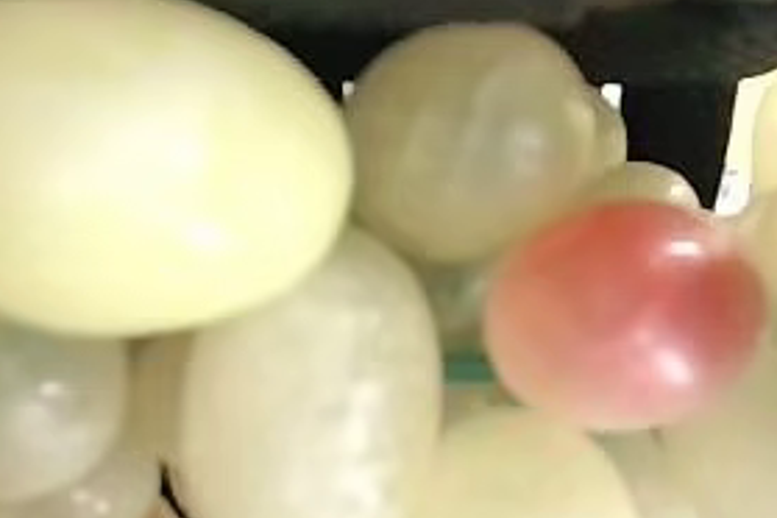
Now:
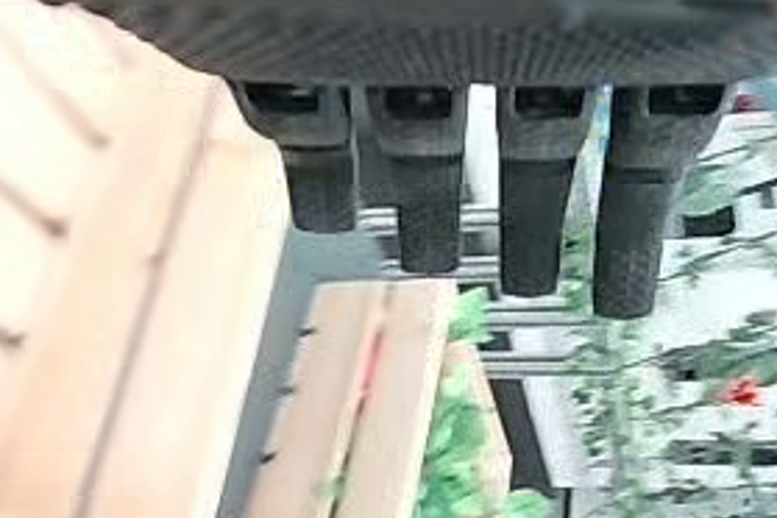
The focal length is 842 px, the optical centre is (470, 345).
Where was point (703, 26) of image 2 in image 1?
on the gripper
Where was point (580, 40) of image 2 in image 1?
on the gripper
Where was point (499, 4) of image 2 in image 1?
on the gripper
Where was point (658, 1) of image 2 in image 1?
on the gripper
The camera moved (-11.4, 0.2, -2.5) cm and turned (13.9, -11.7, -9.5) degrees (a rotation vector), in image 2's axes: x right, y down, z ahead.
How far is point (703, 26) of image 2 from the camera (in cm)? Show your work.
Match in image 1: it moves with the camera, so can't triangulate
Depth ~ 6.8 cm
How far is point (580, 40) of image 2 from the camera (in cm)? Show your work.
Match in image 1: it moves with the camera, so can't triangulate
Depth ~ 6.9 cm
